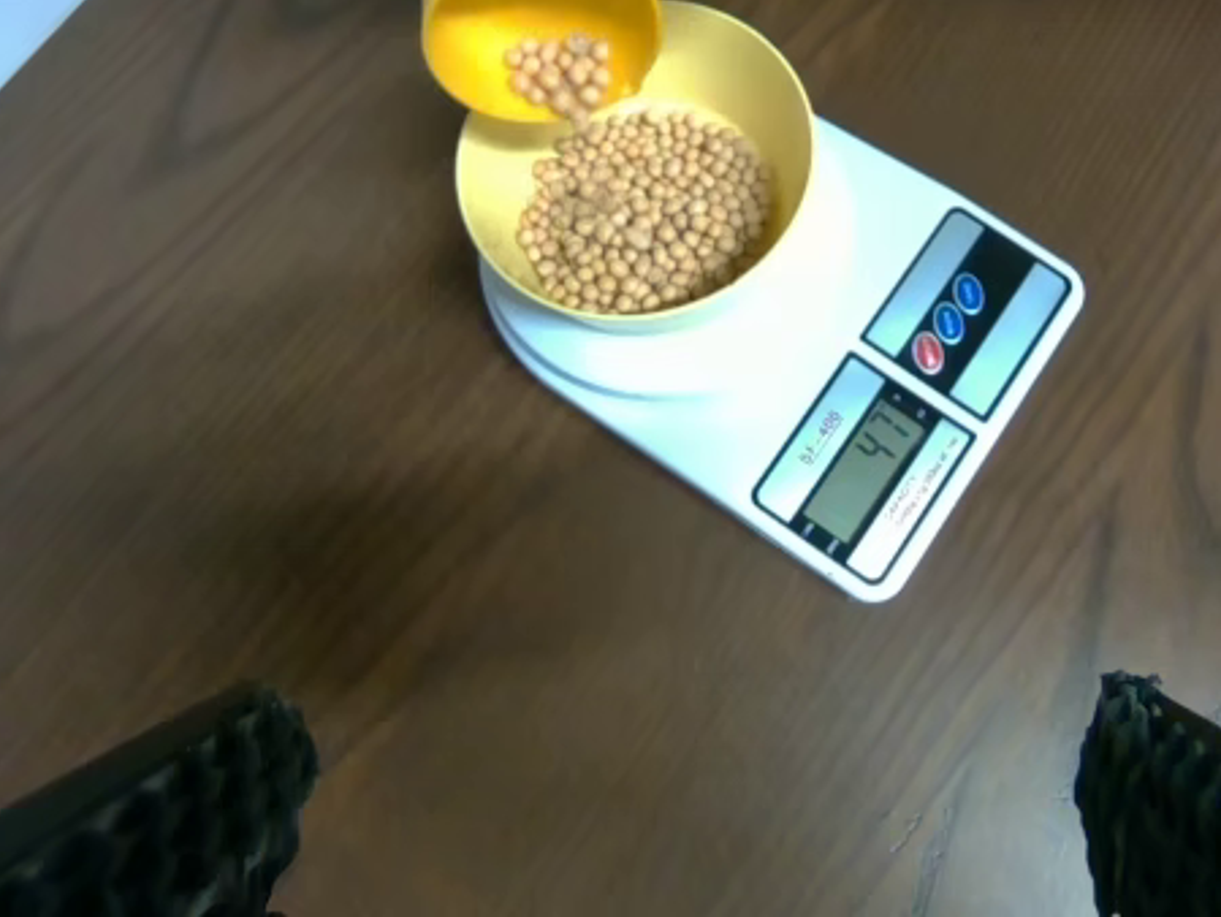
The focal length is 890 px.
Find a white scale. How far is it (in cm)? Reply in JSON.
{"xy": [823, 405], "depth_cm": 31.9}
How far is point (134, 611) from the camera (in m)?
0.34
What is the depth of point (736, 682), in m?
0.31
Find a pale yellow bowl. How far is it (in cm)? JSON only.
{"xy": [723, 74], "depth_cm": 31.5}
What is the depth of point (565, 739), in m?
0.31
